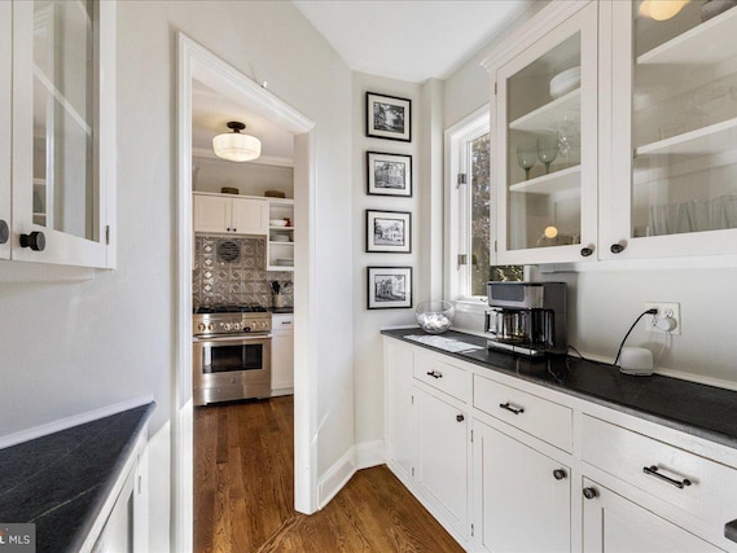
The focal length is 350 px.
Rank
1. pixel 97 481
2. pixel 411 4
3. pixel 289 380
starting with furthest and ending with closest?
pixel 289 380
pixel 411 4
pixel 97 481

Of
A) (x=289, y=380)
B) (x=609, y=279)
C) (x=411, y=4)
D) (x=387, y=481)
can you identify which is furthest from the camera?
(x=289, y=380)

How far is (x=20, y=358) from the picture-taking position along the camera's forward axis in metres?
0.87

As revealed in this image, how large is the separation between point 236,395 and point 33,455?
319 cm

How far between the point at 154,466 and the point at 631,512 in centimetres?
147

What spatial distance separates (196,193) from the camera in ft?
12.7

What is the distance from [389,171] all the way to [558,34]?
4.31 ft

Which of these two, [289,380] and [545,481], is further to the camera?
[289,380]

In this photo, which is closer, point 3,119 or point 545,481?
point 3,119

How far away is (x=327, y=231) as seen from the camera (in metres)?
2.22

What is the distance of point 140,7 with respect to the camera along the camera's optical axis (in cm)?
116

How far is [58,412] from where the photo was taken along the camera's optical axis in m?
0.94

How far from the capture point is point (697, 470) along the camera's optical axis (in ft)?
2.93

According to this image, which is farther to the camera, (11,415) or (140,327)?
(140,327)

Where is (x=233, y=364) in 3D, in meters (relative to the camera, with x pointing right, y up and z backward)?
(-1.47, -0.96, -3.80)

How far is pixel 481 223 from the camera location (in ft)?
8.08

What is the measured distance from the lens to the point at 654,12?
1.19 m

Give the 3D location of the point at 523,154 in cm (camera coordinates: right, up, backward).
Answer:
(75, 59, -173)

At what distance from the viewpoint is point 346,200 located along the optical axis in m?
2.41

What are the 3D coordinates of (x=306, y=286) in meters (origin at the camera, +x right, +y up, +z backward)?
(-0.37, -0.06, -2.09)

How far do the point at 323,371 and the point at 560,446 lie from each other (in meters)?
1.33

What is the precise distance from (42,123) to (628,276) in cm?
191

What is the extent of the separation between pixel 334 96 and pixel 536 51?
4.04ft
